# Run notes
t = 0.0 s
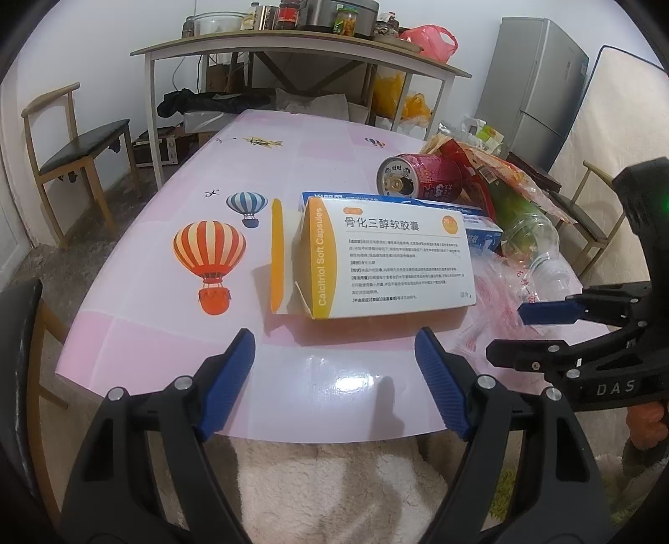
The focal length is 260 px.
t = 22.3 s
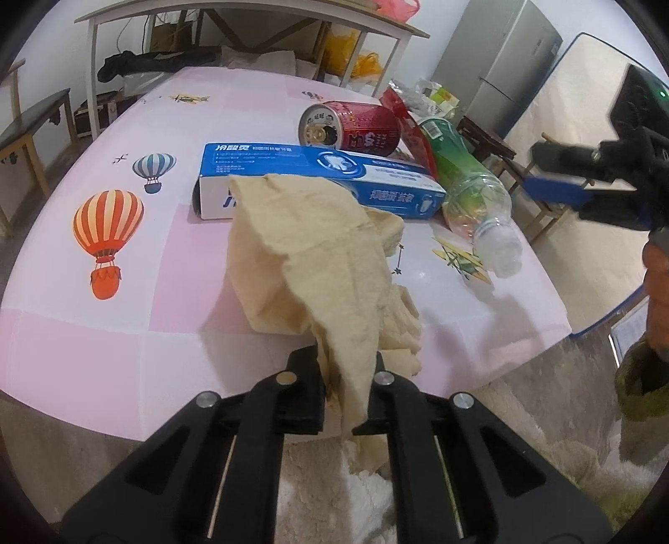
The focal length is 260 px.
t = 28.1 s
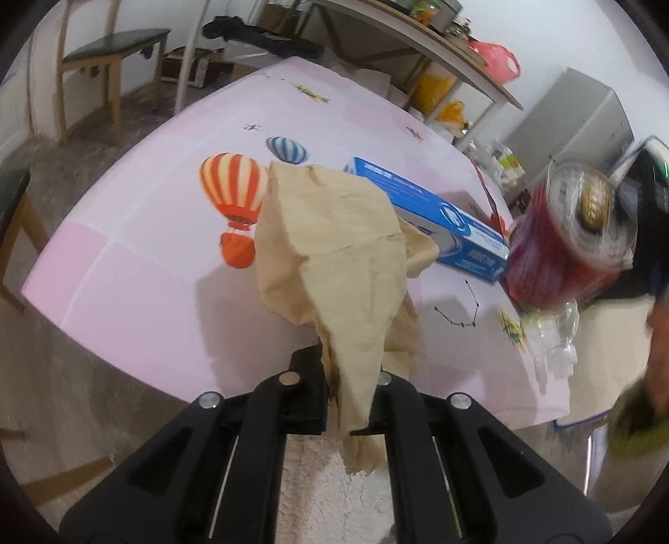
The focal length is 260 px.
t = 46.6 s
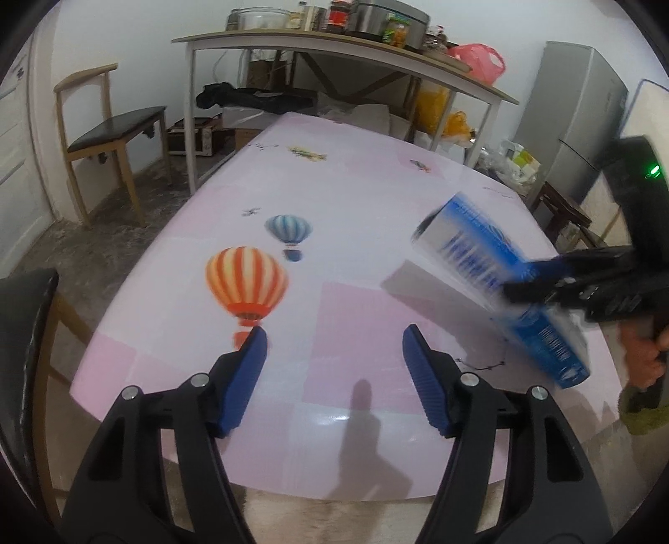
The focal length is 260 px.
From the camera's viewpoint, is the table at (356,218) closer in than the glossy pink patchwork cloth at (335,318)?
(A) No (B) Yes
A
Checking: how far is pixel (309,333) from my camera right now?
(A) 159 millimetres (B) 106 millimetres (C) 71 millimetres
A
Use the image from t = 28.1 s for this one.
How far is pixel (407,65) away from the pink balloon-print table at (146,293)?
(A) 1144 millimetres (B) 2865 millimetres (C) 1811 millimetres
C
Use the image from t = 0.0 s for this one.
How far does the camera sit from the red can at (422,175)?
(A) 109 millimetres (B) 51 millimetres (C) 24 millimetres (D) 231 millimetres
D
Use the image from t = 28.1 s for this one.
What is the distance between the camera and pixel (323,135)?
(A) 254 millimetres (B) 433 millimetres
A
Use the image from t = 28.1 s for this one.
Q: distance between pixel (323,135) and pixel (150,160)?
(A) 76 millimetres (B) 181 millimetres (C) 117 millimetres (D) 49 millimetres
B
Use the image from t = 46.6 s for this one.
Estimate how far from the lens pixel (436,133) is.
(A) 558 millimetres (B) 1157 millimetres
B
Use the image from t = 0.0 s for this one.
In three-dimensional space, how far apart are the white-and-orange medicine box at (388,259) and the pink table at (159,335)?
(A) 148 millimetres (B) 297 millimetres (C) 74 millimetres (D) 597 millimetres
A
